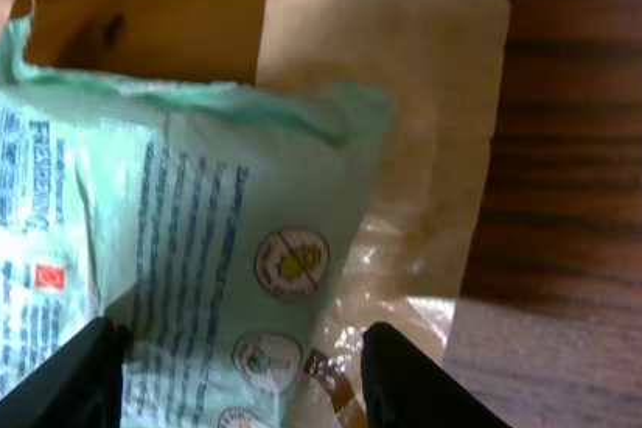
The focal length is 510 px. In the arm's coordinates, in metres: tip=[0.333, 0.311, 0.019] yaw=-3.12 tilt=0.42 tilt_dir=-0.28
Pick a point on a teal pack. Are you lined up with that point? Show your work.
Teal pack: at (167, 196)
Spot straight below the gripper: (252, 346)
Error right in the image ~ -0.011 m
Error up in the image ~ 0.031 m
Image right, in the arm's axes = (cos(yaw), sin(yaw)) = (cos(-3.12), sin(-3.12)) = (-1.000, -0.022)
Image up, in the arm's axes = (-sin(yaw), cos(yaw)) = (0.022, -1.000)
Move = error right * image right + error up * image up = -0.011 * (-1.000, -0.022) + 0.031 * (0.022, -1.000) = (0.012, -0.031) m
Target = tip + move = (0.333, 0.311) + (0.012, -0.031) = (0.345, 0.280) m
Distance to move = sqrt(0.012**2 + (-0.031)**2) = 0.033 m
Lined up (within 0.02 m)? 0.033 >= 0.02, so no
